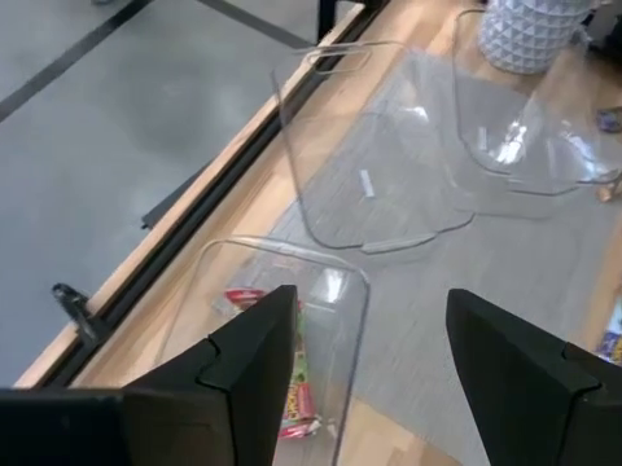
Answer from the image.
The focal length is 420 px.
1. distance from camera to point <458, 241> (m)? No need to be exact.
0.50 m from the camera.
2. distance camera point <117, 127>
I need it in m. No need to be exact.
I'd estimate 1.68 m.
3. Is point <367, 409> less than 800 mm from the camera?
yes
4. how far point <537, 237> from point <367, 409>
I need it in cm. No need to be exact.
I get 30 cm.
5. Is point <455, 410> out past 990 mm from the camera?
no
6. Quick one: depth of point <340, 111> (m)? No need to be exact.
0.58 m from the camera.
